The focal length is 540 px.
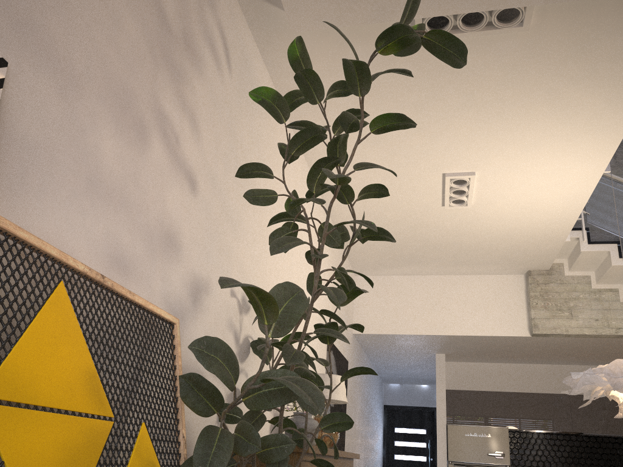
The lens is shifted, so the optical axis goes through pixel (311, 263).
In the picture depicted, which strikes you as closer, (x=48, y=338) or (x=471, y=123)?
(x=48, y=338)

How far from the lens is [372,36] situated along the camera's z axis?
328cm

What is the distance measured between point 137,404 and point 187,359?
26.6 inches

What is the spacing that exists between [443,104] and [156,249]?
256 cm

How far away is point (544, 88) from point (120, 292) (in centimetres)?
314

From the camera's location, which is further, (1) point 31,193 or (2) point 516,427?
(2) point 516,427

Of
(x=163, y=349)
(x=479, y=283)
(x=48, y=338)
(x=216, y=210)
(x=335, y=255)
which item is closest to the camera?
(x=48, y=338)

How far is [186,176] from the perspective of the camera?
7.96ft

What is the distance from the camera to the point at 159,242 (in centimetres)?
218

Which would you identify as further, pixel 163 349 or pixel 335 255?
pixel 335 255

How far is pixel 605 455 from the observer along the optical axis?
7.73m

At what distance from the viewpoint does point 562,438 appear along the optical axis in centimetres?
793

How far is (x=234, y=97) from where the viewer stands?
3028 mm

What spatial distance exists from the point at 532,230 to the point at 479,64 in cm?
278

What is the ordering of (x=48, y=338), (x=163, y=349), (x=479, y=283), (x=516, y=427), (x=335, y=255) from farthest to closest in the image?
(x=516, y=427) → (x=479, y=283) → (x=335, y=255) → (x=163, y=349) → (x=48, y=338)

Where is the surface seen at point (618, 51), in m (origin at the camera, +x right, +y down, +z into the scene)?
(1.86, -1.28, 3.27)

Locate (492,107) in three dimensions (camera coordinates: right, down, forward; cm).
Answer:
(129, -111, 385)

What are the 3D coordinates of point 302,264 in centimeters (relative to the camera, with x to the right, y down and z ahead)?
(-7, 1, 454)

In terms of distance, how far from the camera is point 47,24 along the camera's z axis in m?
1.56

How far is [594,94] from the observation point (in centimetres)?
365

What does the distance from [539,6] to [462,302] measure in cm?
456

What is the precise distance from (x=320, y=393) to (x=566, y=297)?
236 inches

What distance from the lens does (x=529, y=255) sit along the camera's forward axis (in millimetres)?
6386
